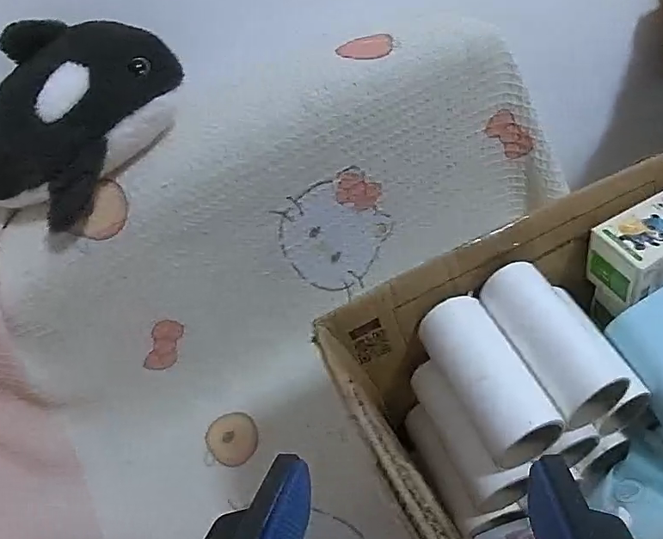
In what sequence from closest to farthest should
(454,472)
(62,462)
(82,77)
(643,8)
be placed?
1. (454,472)
2. (82,77)
3. (62,462)
4. (643,8)

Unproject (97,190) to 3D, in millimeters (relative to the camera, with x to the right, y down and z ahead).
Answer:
(-184, -65, 382)

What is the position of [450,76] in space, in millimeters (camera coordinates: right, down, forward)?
(96, -169, 426)

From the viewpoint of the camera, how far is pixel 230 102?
41.3 cm

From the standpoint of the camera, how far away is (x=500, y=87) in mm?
446

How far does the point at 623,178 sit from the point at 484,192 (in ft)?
0.67

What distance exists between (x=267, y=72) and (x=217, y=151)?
0.09m

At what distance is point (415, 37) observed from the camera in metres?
0.43

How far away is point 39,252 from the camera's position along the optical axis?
37.1 cm

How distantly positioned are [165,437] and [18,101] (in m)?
0.33

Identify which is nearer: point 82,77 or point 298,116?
point 82,77

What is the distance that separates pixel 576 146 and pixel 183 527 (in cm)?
72.8

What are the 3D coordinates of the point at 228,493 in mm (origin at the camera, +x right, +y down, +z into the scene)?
(-96, 191, 429)

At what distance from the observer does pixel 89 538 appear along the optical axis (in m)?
0.41

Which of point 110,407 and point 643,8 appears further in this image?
point 643,8

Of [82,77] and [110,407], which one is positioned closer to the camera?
[82,77]

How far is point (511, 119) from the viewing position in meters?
0.46

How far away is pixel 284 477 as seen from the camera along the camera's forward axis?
0.11 metres

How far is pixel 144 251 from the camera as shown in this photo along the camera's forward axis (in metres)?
0.40

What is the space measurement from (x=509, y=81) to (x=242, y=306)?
317mm

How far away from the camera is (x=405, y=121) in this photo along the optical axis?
1.428 ft

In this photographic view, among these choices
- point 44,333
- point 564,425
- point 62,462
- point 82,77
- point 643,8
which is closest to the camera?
point 564,425

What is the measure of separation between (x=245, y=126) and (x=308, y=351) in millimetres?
224
